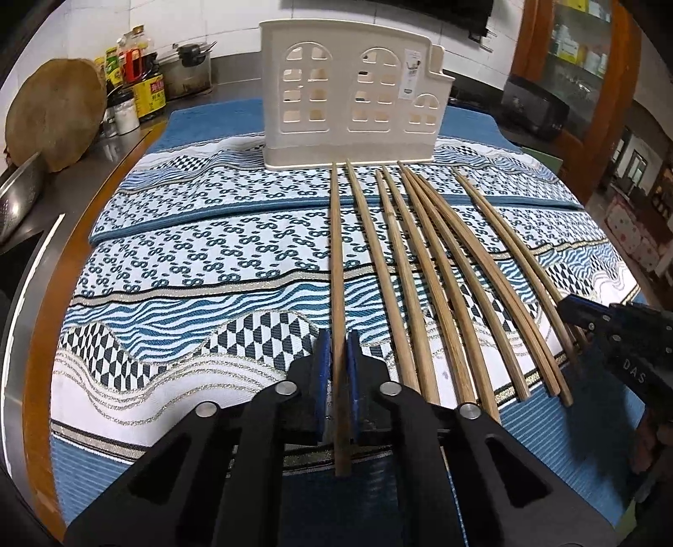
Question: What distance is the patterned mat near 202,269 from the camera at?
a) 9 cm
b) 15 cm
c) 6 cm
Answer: b) 15 cm

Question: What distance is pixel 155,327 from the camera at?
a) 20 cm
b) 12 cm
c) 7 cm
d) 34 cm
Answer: b) 12 cm

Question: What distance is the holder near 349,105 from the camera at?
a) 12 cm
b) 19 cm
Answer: b) 19 cm

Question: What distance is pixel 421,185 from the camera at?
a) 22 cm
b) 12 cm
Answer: a) 22 cm

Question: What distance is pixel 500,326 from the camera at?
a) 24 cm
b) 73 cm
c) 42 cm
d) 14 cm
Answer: d) 14 cm

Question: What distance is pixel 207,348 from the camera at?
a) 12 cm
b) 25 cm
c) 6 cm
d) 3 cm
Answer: a) 12 cm

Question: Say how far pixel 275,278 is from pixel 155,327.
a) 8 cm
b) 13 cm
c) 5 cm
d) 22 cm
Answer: a) 8 cm

